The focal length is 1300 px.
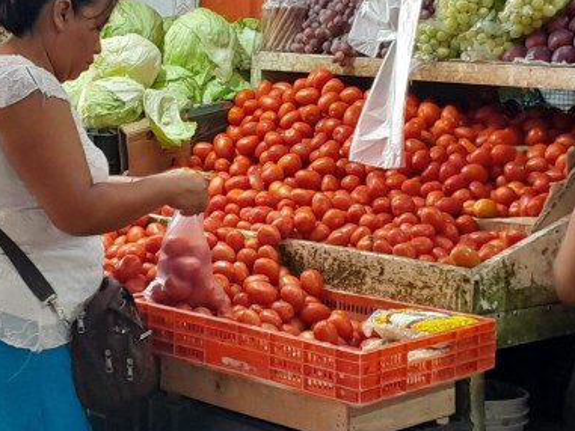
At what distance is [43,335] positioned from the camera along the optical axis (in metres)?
2.83

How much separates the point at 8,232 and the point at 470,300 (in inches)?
46.1

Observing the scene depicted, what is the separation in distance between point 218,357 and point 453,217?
3.27 ft

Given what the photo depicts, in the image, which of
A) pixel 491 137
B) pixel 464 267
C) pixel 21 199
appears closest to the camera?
pixel 21 199

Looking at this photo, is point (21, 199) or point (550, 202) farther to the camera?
point (550, 202)

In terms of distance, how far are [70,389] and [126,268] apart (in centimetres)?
66

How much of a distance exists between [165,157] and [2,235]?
1.93 meters

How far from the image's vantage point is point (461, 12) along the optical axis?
4092 mm

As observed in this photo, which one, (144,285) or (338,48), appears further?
(338,48)

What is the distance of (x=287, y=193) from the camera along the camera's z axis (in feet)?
13.1

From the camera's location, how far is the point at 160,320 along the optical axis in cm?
321

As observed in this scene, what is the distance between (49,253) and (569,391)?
1309 millimetres

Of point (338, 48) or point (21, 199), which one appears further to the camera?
point (338, 48)

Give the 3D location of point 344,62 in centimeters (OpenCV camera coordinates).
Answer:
(19, -52, 444)

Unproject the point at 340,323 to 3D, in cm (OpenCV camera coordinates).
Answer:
(13, 26, 316)

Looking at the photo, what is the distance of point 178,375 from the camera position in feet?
10.5

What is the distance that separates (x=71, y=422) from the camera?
9.49 ft

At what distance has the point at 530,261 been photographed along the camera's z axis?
3.42m

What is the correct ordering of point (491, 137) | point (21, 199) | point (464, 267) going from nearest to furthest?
point (21, 199), point (464, 267), point (491, 137)

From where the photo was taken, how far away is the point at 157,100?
4705 mm

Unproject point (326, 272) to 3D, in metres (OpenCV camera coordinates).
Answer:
(0.11, 0.16, 3.64)

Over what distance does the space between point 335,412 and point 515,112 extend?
1838 millimetres

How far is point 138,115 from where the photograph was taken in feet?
15.5
